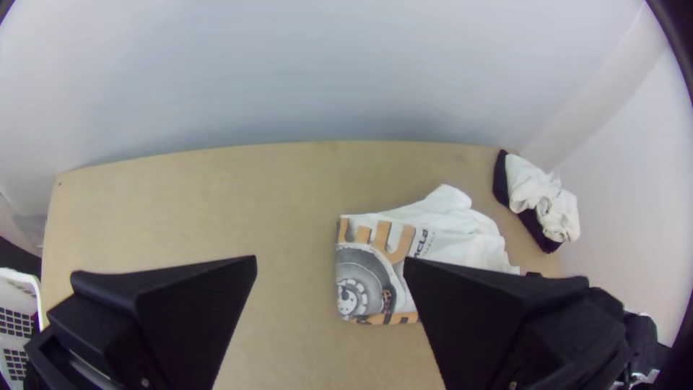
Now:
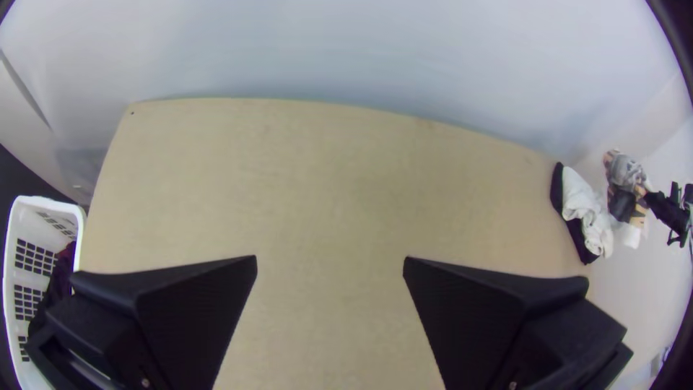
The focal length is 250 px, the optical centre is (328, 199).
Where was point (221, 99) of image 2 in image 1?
[123, 161]
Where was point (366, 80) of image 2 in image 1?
[248, 115]
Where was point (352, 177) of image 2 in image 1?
[238, 224]
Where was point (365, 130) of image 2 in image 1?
[252, 169]
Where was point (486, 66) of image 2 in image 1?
[381, 66]
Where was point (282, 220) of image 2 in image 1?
hidden
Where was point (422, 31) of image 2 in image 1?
[290, 49]
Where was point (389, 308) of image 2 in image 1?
[292, 353]
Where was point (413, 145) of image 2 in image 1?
[307, 174]
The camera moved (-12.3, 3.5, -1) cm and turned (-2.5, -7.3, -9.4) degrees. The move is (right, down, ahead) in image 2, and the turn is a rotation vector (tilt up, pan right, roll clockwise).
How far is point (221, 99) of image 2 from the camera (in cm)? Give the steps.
Same point in image 1: (123, 161)
Lens distortion: too large to triangulate
Depth by eye ≈ 38.3 cm
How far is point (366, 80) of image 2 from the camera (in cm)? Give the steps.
Same point in image 1: (248, 115)
Lens distortion: too large to triangulate
Depth by eye ≈ 39.4 cm
